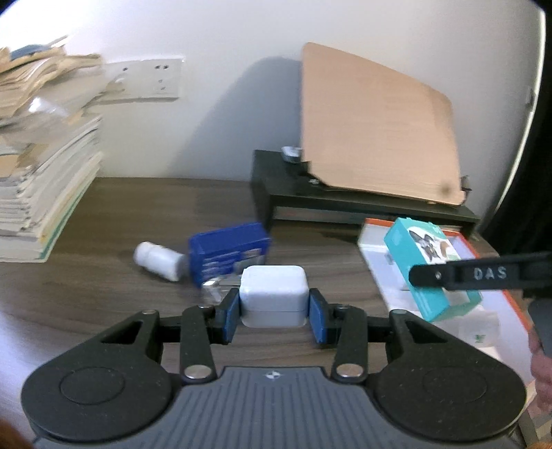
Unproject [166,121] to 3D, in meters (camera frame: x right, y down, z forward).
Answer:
(-0.214, -0.223, 0.439)

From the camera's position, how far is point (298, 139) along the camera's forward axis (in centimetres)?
51.0

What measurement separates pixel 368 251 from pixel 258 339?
9.46 inches

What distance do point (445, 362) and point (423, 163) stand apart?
481 millimetres

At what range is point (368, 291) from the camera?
32.4cm

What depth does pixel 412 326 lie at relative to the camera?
0.084 metres

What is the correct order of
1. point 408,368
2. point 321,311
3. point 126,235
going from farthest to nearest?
point 126,235, point 321,311, point 408,368

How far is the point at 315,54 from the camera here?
369 millimetres

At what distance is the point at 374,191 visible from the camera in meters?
0.385

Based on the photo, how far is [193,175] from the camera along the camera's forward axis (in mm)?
514

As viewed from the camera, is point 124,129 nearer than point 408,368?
No

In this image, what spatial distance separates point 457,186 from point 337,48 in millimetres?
390

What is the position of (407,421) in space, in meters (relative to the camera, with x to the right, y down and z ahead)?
(0.028, 0.039, 0.038)

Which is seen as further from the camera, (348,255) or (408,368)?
(348,255)

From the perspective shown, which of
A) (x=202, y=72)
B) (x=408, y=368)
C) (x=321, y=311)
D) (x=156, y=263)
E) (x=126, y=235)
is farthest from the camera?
(x=202, y=72)

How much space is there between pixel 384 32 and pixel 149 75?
491 mm

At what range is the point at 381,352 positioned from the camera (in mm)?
243

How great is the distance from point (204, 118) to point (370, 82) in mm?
325

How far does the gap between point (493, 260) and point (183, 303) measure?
0.277 metres

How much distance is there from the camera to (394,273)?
358 mm

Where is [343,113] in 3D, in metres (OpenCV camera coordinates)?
(0.112, -0.203, 0.384)

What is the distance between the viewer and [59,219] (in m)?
0.283

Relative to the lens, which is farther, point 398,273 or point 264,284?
point 398,273
